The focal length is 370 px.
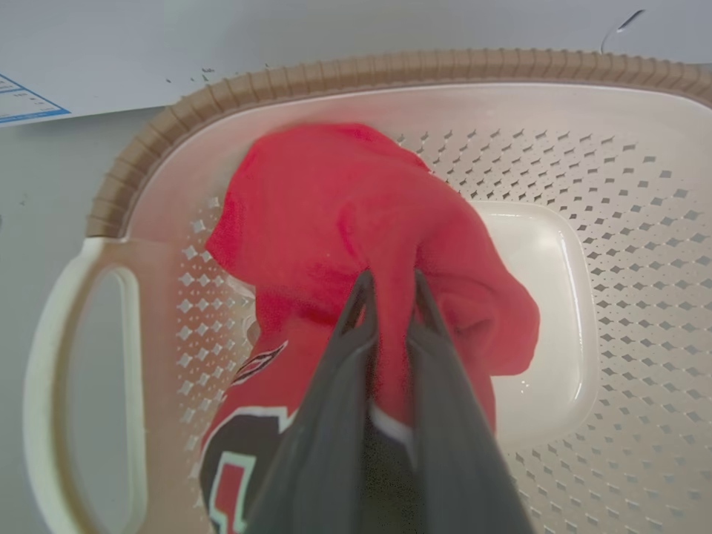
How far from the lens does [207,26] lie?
204mm

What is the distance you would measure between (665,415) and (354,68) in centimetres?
27.2

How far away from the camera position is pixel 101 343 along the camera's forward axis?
31.2 centimetres

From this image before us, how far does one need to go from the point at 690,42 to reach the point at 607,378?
25.5cm

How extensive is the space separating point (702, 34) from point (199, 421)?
1.279ft

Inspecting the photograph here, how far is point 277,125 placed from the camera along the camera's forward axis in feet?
0.519

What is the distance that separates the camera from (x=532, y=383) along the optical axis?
0.929 ft

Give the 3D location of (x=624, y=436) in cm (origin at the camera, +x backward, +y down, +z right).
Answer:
(-23.3, 11.8, 18.4)

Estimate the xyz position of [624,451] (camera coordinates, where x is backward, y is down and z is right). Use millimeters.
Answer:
(-225, 124, 177)

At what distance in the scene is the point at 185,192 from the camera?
16.0cm

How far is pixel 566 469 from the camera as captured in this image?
234 mm

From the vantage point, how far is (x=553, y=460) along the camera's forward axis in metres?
0.246

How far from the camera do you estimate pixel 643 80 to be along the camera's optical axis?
5.69 inches

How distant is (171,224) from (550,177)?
223 millimetres

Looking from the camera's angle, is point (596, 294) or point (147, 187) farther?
point (596, 294)

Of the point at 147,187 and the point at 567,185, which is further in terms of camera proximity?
the point at 567,185

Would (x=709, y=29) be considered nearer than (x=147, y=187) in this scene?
No
